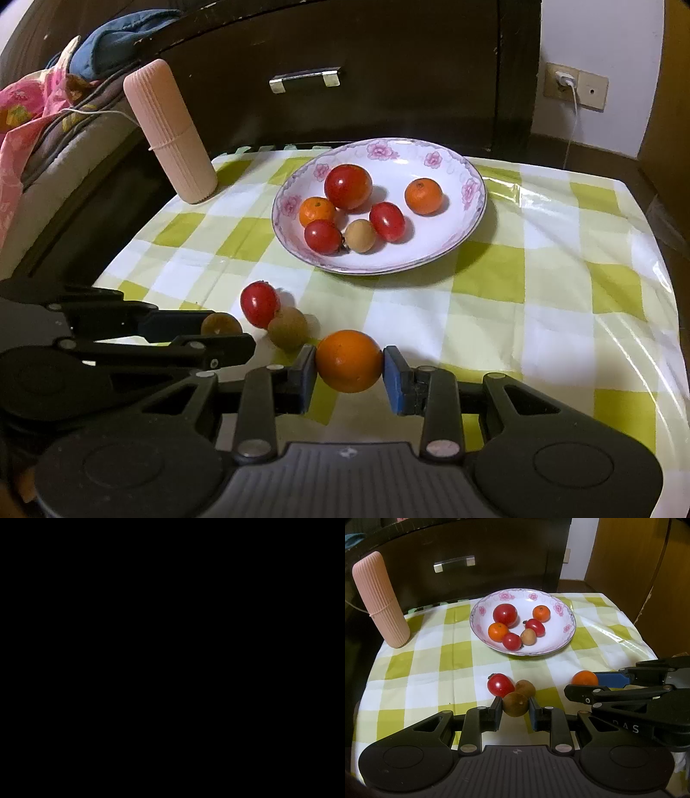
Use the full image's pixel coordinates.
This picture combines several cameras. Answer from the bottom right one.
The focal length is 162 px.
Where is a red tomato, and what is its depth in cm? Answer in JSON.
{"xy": [500, 685], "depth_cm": 19.8}
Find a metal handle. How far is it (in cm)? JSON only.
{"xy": [454, 563], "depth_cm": 27.7}
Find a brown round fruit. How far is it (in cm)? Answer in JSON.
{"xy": [515, 704], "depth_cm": 14.0}
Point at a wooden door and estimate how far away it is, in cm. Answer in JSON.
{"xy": [626, 561], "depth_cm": 52.0}
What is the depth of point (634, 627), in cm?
31.5
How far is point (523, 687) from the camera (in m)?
0.201
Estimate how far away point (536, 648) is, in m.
0.259
